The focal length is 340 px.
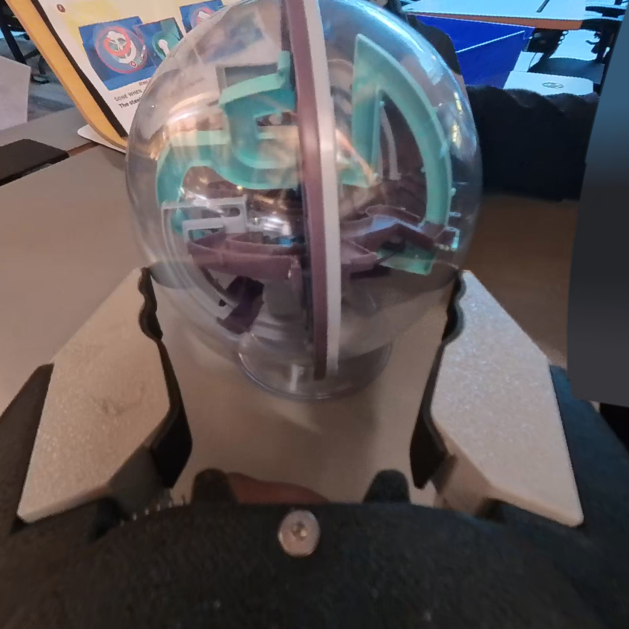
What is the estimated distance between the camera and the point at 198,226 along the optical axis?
0.096 m

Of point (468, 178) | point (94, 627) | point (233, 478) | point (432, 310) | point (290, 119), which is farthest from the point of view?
point (432, 310)

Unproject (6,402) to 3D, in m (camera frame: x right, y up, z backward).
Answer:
(-0.183, -0.051, -0.203)

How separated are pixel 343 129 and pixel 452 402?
0.072m

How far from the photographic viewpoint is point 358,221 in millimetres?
92

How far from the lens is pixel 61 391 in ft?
0.248

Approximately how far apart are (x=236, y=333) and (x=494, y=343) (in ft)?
0.249

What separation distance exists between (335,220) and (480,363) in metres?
0.049

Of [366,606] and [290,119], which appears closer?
[366,606]

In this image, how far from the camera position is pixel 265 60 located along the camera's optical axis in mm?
88

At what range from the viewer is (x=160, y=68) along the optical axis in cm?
10.5

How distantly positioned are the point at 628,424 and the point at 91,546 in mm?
339

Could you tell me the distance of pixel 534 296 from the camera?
265mm

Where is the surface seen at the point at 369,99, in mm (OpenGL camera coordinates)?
(15, 59, -91)

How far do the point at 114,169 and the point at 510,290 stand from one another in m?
0.443

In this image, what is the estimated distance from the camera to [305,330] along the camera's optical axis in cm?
10.4

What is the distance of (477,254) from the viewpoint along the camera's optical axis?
29.8cm

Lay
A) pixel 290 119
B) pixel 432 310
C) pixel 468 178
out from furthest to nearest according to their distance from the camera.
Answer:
pixel 432 310
pixel 468 178
pixel 290 119

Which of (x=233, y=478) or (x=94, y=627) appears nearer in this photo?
(x=94, y=627)

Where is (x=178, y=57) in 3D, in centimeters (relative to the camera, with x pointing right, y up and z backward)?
(-4.2, 8.0, -10.0)

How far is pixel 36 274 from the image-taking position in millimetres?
276

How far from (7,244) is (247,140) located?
337 mm
